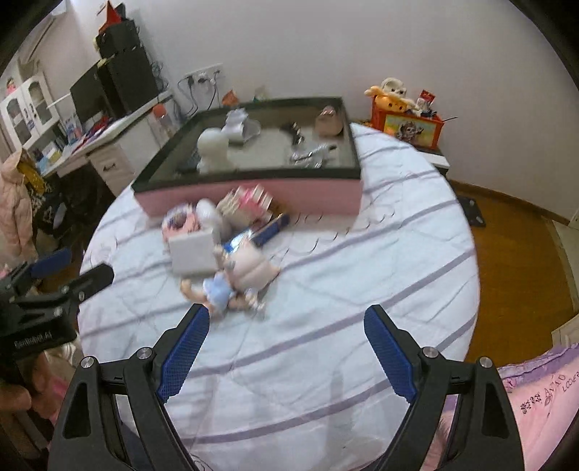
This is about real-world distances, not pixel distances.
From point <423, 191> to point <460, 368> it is 24 cm.
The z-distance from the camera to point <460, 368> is 6 cm.
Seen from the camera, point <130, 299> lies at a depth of 20 cm.
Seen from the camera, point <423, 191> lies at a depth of 24 cm.
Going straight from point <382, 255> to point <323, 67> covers 110 cm.
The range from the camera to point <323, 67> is 82 cm.
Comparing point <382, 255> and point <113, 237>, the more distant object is point <113, 237>.
